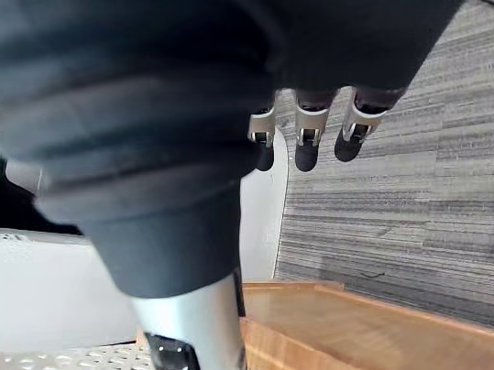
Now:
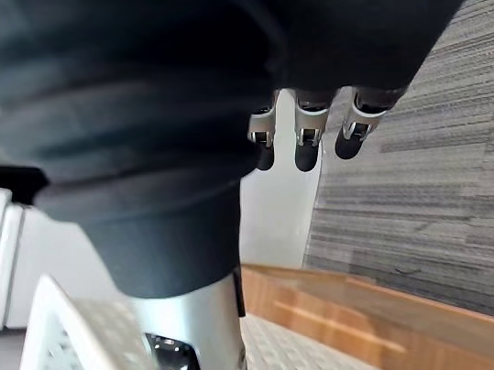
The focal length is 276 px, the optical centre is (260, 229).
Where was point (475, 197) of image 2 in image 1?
[429, 202]
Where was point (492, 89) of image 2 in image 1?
[442, 98]
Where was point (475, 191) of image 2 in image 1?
[429, 197]
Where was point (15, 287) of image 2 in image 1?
out of view
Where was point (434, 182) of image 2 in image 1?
[393, 189]
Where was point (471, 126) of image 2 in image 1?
[423, 135]
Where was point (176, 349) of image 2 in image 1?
on the gripper
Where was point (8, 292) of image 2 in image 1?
out of view
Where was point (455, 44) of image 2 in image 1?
hidden
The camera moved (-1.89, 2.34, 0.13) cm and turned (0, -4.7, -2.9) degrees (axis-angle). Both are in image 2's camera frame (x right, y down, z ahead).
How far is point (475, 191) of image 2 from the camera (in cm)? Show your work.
Same point in image 1: (429, 197)
Lens distortion: small
Without the rotation = (429, 197) rotated by (0, 4.7, 2.9) degrees = (463, 205)
Disparity in y = 205 - 191 = 14 px
Pixels from centre = 205 - 229 = -24 px
Depth = (focal length * move down - pixels from centre * move ahead) / disparity = (276 * 2.34 - (-24) * 0.13) / 14 = (645.84 - (-3.12)) / 14 = 648.96 / 14 = 46.4 cm
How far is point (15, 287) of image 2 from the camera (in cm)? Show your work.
Same point in image 1: out of view, so can't triangulate
Estimated depth: about 31.1 cm
